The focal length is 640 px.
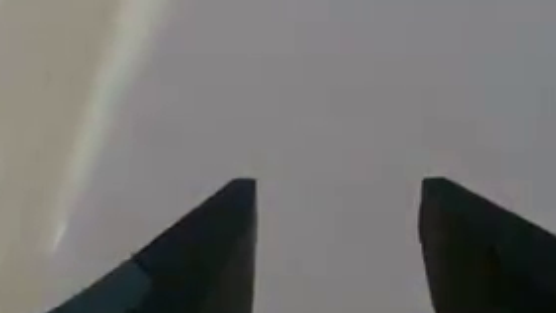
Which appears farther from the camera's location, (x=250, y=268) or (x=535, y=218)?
(x=535, y=218)

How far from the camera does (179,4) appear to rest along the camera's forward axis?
0.225 meters

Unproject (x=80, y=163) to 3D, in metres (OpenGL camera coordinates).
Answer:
(-0.065, -0.002, -0.212)

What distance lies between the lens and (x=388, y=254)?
205 millimetres

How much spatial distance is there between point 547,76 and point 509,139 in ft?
0.090

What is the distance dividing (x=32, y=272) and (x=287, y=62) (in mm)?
106

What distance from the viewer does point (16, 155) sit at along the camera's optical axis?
0.212m

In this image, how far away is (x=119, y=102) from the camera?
21.6 cm

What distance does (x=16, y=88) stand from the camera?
0.217 meters

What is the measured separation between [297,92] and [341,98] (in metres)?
0.015

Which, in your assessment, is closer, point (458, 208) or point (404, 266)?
point (458, 208)

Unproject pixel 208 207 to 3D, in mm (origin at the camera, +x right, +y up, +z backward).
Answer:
(-10, -7, -95)

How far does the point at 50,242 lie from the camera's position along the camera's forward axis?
205 millimetres

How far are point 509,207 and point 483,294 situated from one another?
13.2cm

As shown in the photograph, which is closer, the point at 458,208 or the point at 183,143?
the point at 458,208

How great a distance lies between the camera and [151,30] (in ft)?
0.731

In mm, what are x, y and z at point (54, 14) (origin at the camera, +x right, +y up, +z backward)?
(-79, 50, -224)

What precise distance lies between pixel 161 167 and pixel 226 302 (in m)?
0.137

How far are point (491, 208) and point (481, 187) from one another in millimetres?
119

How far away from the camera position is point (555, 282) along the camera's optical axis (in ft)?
0.230

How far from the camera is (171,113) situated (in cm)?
21.6
